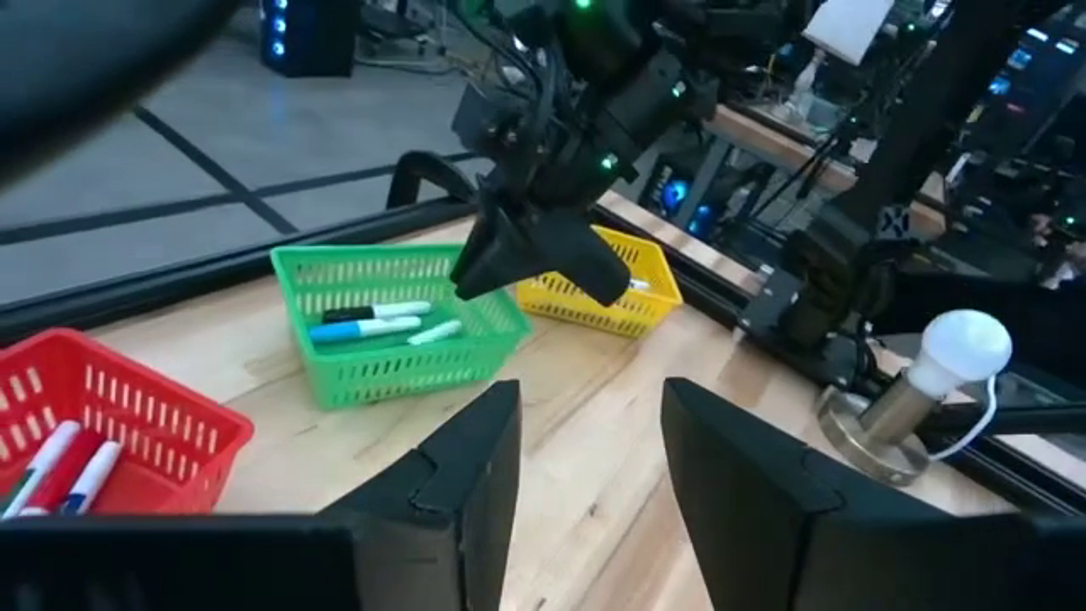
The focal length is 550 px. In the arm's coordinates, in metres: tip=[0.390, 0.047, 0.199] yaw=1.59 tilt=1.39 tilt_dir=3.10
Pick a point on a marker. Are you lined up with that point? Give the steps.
Marker: pixel (65, 431)
Spot straight below the gripper: below the image
Error right in the image ~ -0.200 m
Error up in the image ~ 0.111 m
Image right, in the arm's axes = (cos(yaw), sin(yaw)) = (cos(1.59), sin(1.59)) = (-0.019, 1.000)
Image up, in the arm's axes = (-sin(yaw), cos(yaw)) = (-1.000, -0.019)
Move = error right * image right + error up * image up = -0.200 * (-0.019, 1.000) + 0.111 * (-1.000, -0.019) = (-0.107, -0.202) m
Goal = tip + move = (0.390, 0.047) + (-0.107, -0.202) = (0.283, -0.155) m
Distance to move = sqrt((-0.107)**2 + (-0.202)**2) = 0.229 m
Lined up (within 0.02 m)? 0.229 >= 0.02, so no
